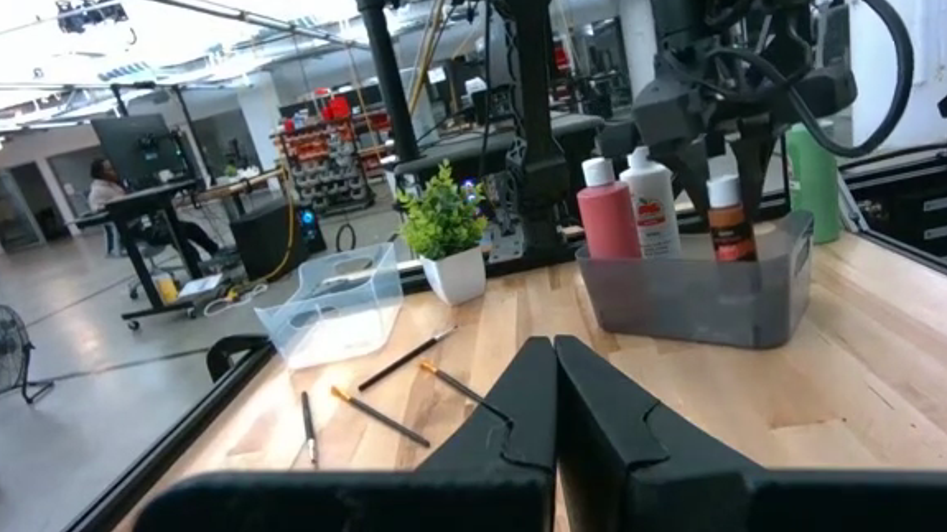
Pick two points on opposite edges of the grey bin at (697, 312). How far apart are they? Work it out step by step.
Physical size ≈ 19.3 cm
Edges: (594, 314), (810, 275)
Size in pixels = √((810 - 594)² + (314 - 275)²) = 219 px
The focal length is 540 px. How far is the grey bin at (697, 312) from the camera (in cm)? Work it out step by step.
Distance = focal length × physical size / size in pixels = 540 × 19.3 / 219 = 47.6 cm
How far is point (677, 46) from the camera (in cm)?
40.1
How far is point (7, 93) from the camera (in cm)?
427.4
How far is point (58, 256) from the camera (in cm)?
477.0
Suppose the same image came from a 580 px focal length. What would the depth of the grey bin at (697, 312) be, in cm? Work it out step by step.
Distance = focal length × physical size / size in pixels = 580 × 19.3 / 219 = 51.1 cm
